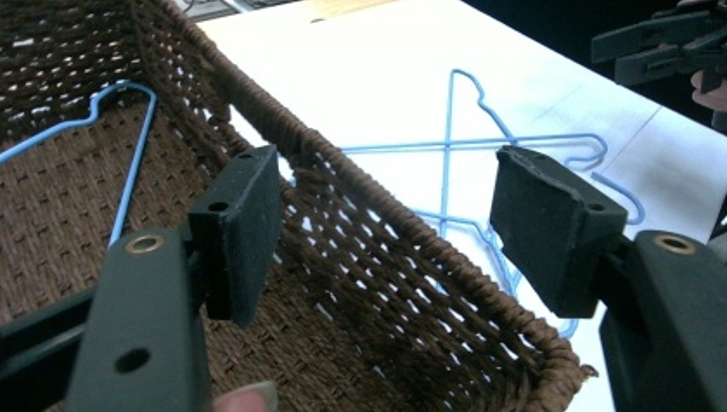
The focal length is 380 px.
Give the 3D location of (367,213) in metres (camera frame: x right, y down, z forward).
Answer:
(0.002, 0.004, 0.175)

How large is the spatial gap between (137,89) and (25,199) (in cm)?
13.2

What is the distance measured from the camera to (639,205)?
0.367 m

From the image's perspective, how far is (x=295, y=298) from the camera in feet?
0.799

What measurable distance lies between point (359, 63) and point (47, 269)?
0.360 metres

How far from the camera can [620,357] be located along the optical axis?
0.070 m

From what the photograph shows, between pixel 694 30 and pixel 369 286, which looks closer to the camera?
pixel 369 286

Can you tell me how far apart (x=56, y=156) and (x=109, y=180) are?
0.048 metres

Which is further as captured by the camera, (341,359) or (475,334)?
(341,359)

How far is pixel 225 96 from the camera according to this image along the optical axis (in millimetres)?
230

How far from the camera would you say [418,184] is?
33.6 cm

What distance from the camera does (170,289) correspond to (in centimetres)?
6.3

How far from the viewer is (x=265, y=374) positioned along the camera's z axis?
0.693ft

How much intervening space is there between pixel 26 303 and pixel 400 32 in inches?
19.51

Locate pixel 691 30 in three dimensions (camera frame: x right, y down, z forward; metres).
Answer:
(0.289, -0.155, 0.329)

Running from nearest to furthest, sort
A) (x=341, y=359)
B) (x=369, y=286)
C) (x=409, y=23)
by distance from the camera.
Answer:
1. (x=369, y=286)
2. (x=341, y=359)
3. (x=409, y=23)

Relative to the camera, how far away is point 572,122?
1.468 ft

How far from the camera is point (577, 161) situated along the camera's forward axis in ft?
1.308

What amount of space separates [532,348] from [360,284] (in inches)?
3.55

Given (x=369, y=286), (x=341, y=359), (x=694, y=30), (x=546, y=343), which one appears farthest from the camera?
(x=694, y=30)

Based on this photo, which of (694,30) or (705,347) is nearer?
(705,347)

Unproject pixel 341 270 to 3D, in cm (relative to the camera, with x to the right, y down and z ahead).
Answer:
(-1.2, 3.5, 20.4)

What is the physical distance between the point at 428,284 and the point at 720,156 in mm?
499
